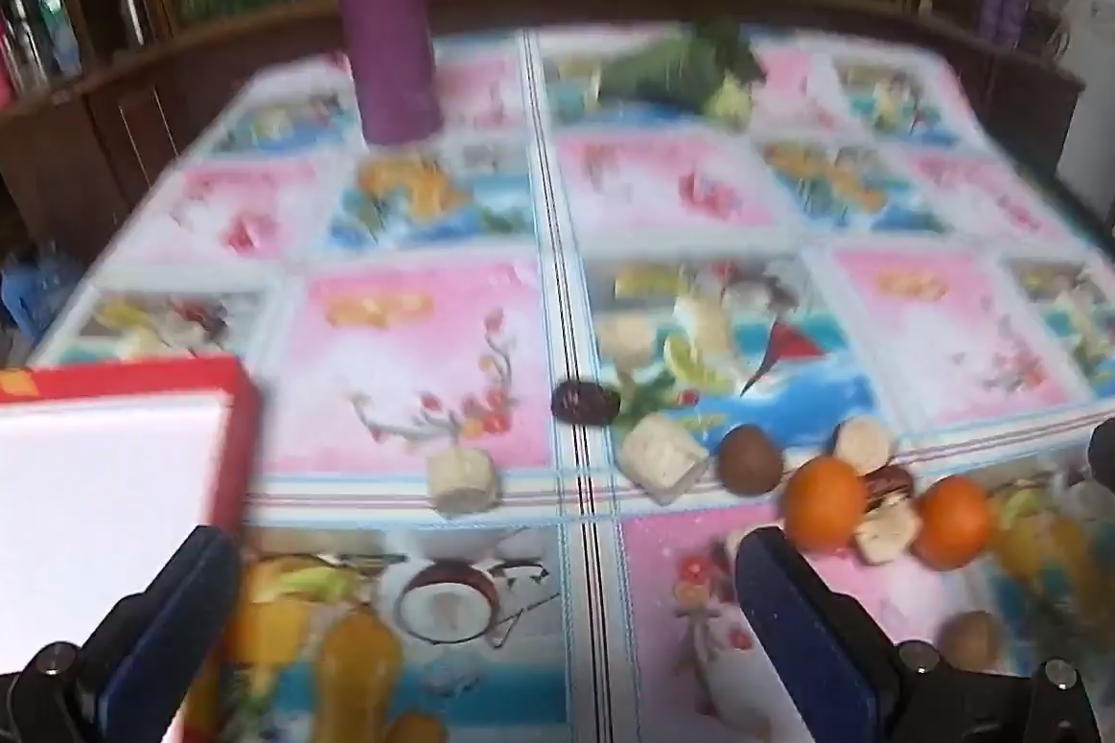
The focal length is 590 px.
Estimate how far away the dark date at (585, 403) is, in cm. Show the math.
True size ≈ 2.6 cm
Edge pixels: (551, 398), (620, 409)
Size in pixels = √((620 - 551)² + (409 - 398)²) = 70 px
Depth = focal length · true size / size in pixels = 590 · 2.6 / 70 = 21.9 cm
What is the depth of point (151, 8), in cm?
105.5
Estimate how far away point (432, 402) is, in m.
0.24
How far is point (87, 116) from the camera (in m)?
1.06
